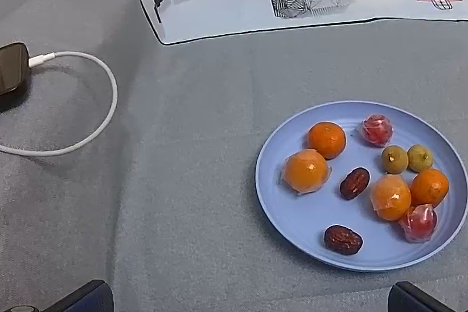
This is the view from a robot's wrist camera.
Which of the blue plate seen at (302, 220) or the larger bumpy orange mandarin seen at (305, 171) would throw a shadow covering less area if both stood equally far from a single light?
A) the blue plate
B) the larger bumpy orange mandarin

B) the larger bumpy orange mandarin

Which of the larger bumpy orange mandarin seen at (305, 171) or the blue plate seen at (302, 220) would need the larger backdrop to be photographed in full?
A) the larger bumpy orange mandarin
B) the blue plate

B) the blue plate

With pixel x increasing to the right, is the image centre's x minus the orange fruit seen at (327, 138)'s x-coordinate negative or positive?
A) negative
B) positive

A) negative

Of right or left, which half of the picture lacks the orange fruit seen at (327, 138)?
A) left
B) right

A) left

